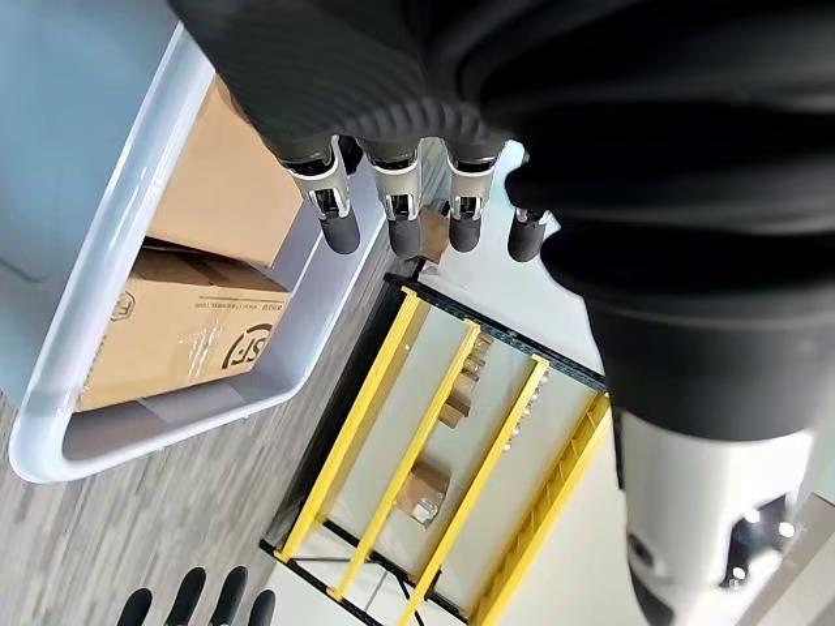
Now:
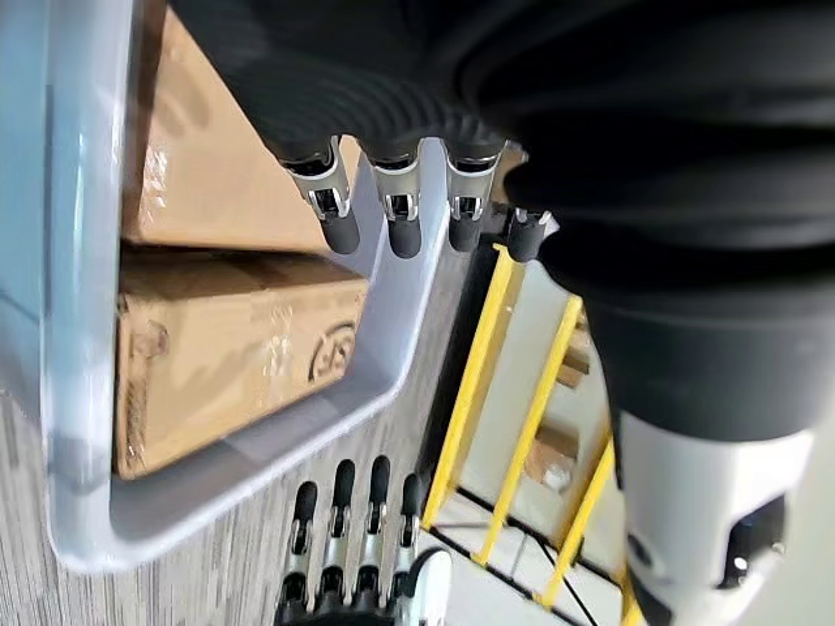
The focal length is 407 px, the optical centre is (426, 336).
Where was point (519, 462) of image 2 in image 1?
[393, 494]
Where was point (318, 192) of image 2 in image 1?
on the gripper
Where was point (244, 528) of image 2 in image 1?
[83, 536]
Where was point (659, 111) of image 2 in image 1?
on the gripper
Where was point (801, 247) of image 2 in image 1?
on the gripper
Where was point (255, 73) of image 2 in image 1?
on the gripper
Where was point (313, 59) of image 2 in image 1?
on the gripper
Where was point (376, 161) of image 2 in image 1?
on the gripper
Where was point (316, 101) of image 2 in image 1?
on the gripper
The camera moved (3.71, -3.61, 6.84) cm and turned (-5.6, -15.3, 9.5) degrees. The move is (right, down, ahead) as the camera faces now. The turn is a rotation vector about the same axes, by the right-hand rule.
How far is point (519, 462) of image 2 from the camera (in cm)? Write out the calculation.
Match in image 1: (393, 494)
Lens distortion: small
With the camera's turn undone = (393, 494) rotated by (5.6, 15.3, -9.5) degrees = (525, 447)
Disparity in y = 447 − 462 = -15 px
Pixels from centre = 447 − 336 = 111 px
Depth = (focal length × move down − pixels from centre × move ahead) ÷ disparity = (407 × (-3.61) − 111 × 6.84) ÷ (-15) = (-1469.27 − 759.24) ÷ (-15) = -2228.51 ÷ (-15) = 148.6 cm
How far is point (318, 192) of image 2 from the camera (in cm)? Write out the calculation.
Match in image 1: it moves with the camera, so can't triangulate
Estimated depth ≈ 14.0 cm
